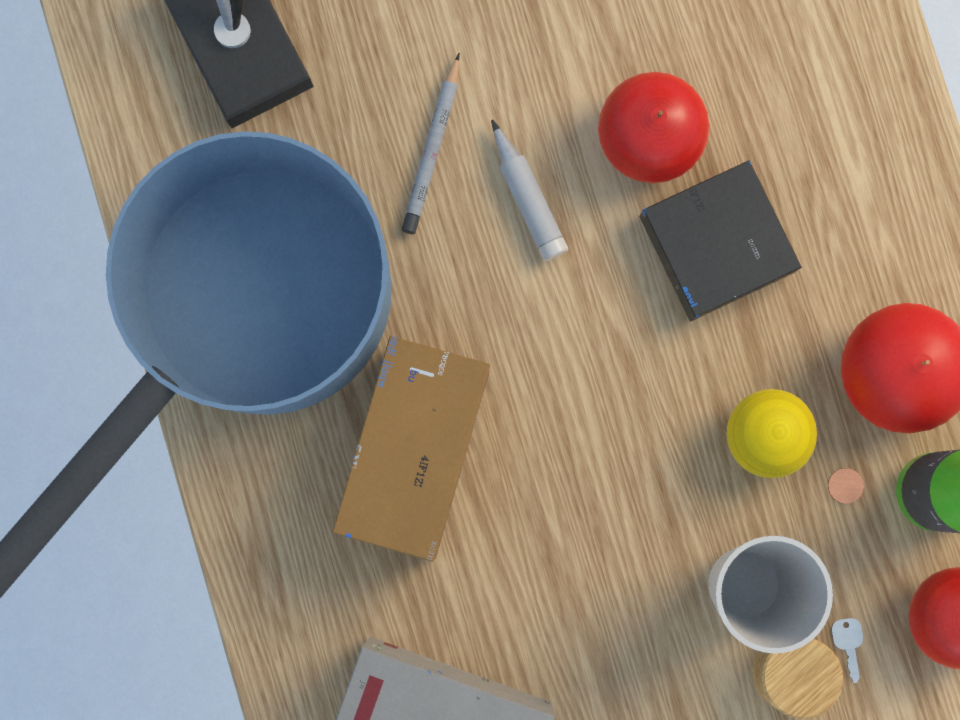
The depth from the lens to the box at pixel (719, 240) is 107 centimeters.
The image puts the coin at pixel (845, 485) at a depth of 108 centimeters.
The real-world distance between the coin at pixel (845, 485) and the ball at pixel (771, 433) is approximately 9 centimeters.
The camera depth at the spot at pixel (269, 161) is 107 centimeters.
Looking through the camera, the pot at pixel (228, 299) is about 109 centimeters away.
